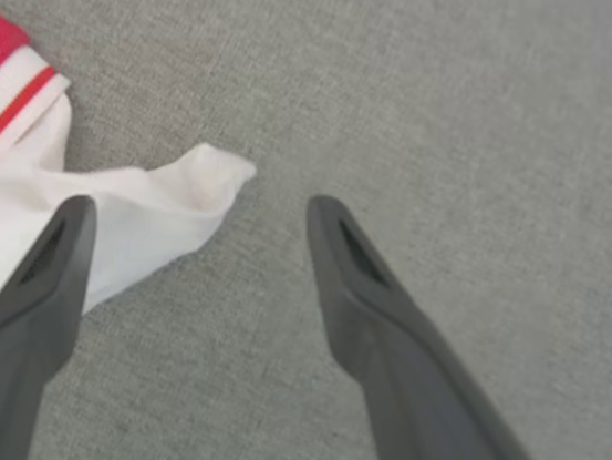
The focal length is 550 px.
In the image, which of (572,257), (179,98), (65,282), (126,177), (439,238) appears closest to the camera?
(65,282)

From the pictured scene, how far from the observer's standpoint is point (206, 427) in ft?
0.51

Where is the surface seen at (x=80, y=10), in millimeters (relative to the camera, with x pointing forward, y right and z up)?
(149, -67, 66)

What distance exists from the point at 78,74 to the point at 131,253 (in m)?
0.06

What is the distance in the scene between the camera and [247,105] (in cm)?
16.7

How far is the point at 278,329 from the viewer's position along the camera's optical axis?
0.17 metres

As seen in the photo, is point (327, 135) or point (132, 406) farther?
point (327, 135)

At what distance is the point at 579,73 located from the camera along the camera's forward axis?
22.2 centimetres

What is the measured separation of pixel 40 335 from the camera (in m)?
0.07

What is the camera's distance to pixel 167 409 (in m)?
0.15

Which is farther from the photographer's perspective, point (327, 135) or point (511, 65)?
point (511, 65)

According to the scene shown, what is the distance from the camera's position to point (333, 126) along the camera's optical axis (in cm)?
17.8

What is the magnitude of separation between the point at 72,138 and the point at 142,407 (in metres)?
0.08

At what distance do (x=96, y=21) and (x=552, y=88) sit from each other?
6.50 inches

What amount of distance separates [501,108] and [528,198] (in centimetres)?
3.3

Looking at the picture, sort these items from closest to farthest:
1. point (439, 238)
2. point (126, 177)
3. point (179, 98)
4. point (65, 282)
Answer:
point (65, 282), point (126, 177), point (179, 98), point (439, 238)

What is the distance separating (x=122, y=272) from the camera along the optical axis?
0.14m

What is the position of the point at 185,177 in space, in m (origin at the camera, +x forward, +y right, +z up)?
(0.152, -0.034, 0.015)

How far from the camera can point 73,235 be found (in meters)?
0.09

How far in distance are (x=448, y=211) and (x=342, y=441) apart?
81 millimetres

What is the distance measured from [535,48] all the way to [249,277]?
14.0cm

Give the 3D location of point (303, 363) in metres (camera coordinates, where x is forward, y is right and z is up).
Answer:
(0.169, -0.001, -0.039)

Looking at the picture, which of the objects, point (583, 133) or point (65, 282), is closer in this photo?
point (65, 282)
